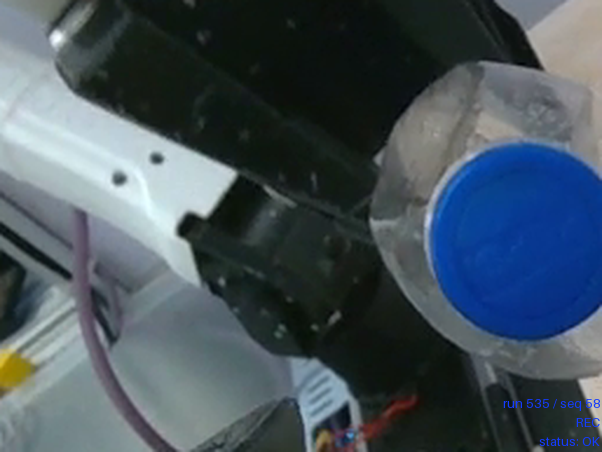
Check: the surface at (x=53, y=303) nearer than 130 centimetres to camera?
Yes.
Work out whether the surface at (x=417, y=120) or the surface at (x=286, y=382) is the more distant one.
The surface at (x=286, y=382).
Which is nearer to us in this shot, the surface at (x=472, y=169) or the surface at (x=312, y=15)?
The surface at (x=472, y=169).
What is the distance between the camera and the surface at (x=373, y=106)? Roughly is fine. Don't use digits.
Twenty-seven centimetres.
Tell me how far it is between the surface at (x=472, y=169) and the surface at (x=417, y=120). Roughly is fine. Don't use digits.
Six centimetres.
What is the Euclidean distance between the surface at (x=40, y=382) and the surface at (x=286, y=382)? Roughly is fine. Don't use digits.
Thirty-two centimetres.
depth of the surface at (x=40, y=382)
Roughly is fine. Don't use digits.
Ninety-one centimetres.
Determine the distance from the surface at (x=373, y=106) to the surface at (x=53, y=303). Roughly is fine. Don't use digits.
Seventy-seven centimetres.
